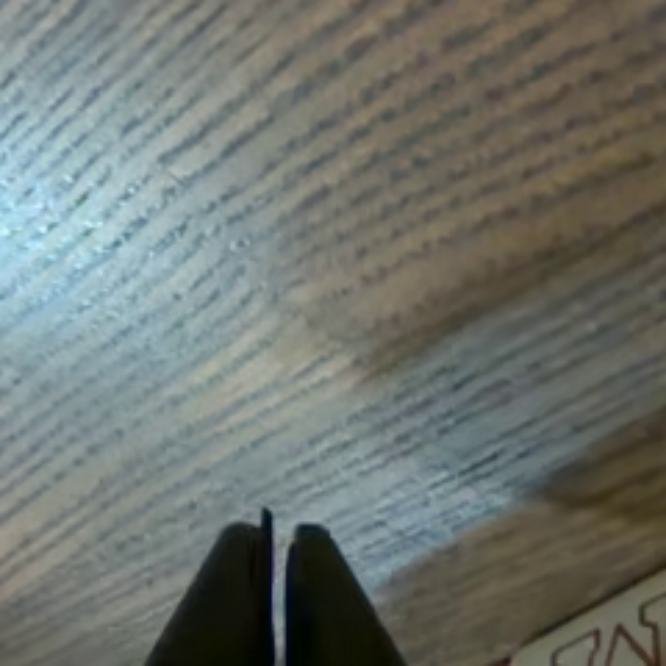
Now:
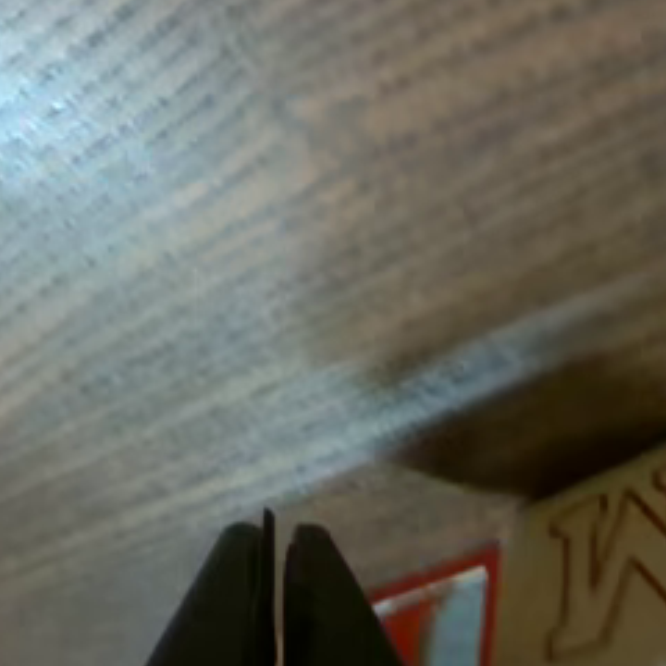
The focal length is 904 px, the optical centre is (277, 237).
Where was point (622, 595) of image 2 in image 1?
out of view
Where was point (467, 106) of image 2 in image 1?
[441, 292]
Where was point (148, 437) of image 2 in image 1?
[180, 589]
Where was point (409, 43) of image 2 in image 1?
[386, 241]
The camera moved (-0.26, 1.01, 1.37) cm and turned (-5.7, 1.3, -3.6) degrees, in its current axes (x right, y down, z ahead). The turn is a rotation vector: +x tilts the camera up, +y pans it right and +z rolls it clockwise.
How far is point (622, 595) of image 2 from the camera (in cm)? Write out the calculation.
Same point in image 1: out of view, so can't triangulate
Depth ≈ 8.4 cm
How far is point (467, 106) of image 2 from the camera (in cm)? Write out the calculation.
Same point in image 1: (441, 292)
Lens distortion: small
Without the rotation = (441, 292) rotated by (5.7, -1.3, 3.6) degrees = (419, 211)
Shift in y = 211 − 106 = 105 px
Pixels from centre = 211 − 237 = -26 px
Depth = (focal length × move down − pixels from centre × move ahead) ÷ shift = (904 × 1.01 − (-26) × 1.37) ÷ 105 = (913.04 − (-35.62)) ÷ 105 = 948.66 ÷ 105 = 9.0 cm
